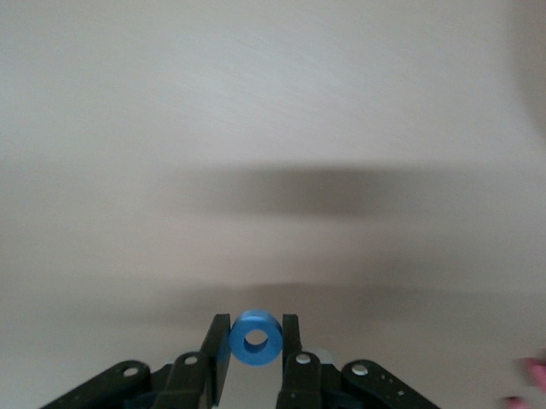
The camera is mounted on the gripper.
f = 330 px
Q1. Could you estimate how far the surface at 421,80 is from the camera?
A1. 7.1 in

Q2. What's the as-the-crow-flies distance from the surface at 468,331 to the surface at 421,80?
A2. 6.2 in

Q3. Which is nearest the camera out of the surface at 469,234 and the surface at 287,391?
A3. the surface at 287,391

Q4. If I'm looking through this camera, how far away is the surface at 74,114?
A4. 7.8 in

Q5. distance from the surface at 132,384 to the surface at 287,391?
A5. 2.0 in

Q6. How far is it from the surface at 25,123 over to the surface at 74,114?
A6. 1.3 in

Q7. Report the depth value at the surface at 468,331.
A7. 8.2 in

